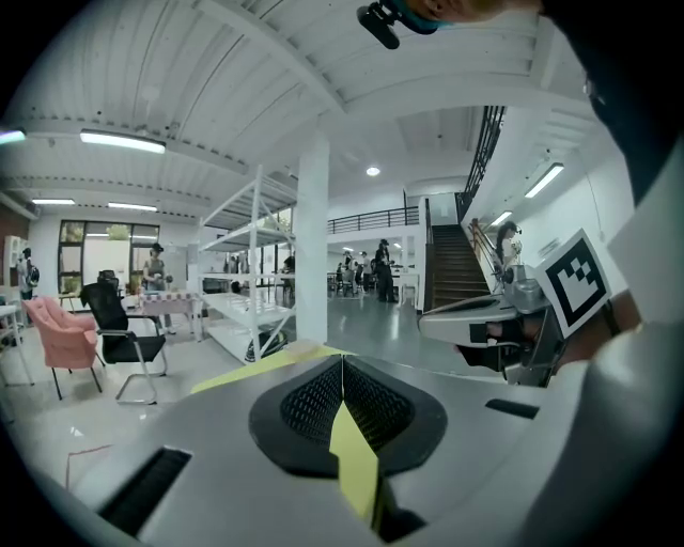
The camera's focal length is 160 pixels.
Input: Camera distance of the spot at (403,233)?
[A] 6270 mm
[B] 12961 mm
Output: A
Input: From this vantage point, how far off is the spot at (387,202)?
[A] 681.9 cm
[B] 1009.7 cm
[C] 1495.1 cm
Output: A
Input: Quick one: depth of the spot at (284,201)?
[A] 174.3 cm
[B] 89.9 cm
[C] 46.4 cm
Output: A
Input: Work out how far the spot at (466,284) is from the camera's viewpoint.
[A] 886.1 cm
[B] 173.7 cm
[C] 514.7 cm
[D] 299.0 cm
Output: D
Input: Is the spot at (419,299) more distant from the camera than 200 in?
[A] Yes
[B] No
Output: B
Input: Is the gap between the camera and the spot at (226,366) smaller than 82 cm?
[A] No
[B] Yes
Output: A
